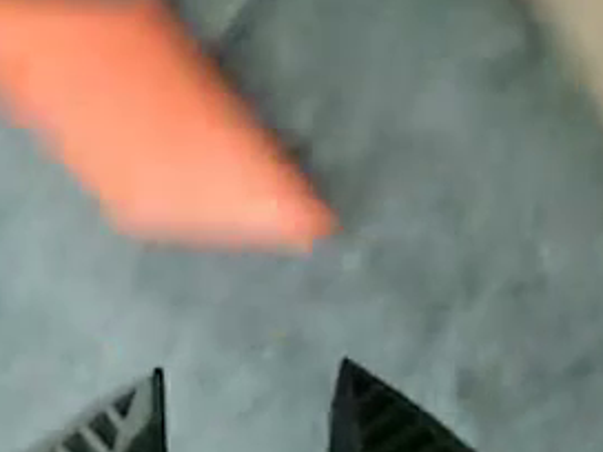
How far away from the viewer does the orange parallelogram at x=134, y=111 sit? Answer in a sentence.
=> The distance between the camera and the orange parallelogram at x=134, y=111 comes out to 6.5 in.
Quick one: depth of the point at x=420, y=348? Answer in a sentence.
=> From where the picture was taken, the point at x=420, y=348 is about 7.2 in away.
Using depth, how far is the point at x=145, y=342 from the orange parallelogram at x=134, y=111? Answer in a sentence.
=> The distance from the point at x=145, y=342 to the orange parallelogram at x=134, y=111 is 1.7 in.
